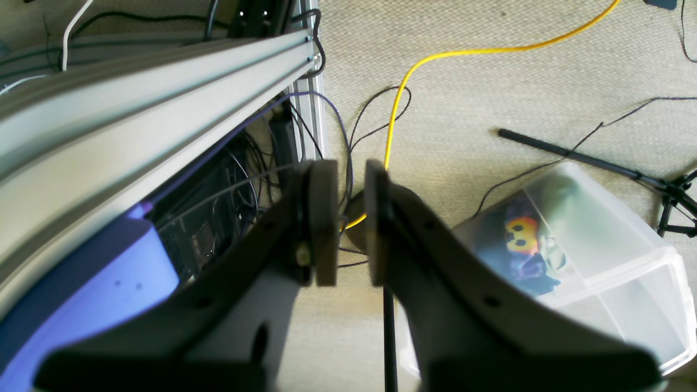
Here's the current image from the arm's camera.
A string stretched from pixel (x=71, y=184) to pixel (x=388, y=118) would measure 58.1 cm.
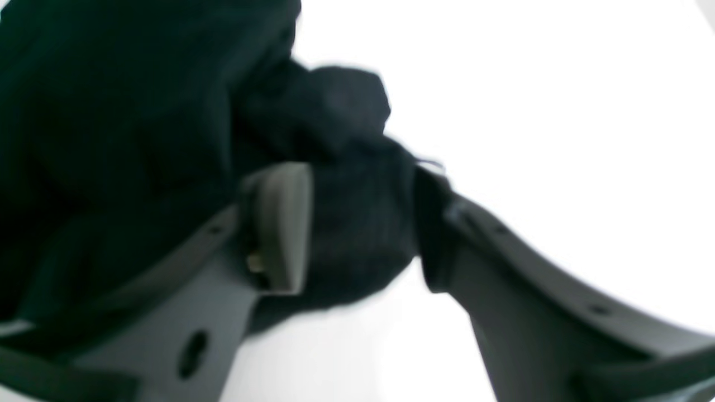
A string stretched from pixel (x=588, y=228) to pixel (x=538, y=130) would measure 11.0 cm.
